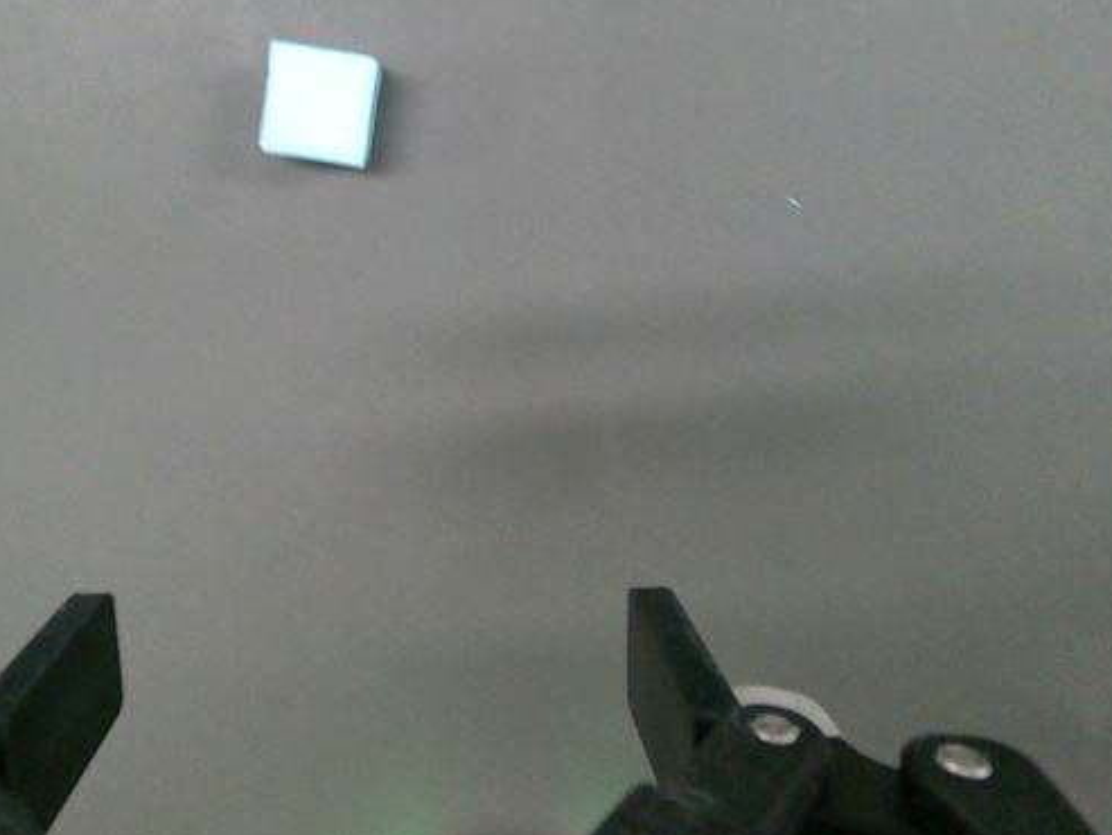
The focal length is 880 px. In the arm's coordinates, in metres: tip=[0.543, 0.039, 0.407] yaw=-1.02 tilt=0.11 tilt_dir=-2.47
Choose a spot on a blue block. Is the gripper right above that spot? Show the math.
Blue block: pixel (321, 91)
Where the gripper would land: (406, 291)
Error right in the picture ≈ -0.041 m
Error up in the picture ≈ 0.122 m
Picture right, in the arm's axes = (cos(yaw), sin(yaw)) = (cos(-1.02), sin(-1.02)) = (0.523, -0.852)
Picture up, in the arm's axes = (-sin(yaw), cos(yaw)) = (0.852, 0.523)
Move = error right × picture right + error up × picture up = -0.041 × (0.523, -0.852) + 0.122 × (0.852, 0.523) = (0.083, 0.099) m
Target = tip + move = (0.543, 0.039) + (0.083, 0.099) = (0.626, 0.138) m
Length of the move = √(0.083² + 0.099²) = 0.129 m
Lined up (within 0.02 m)? 0.129 ≥ 0.02, so no
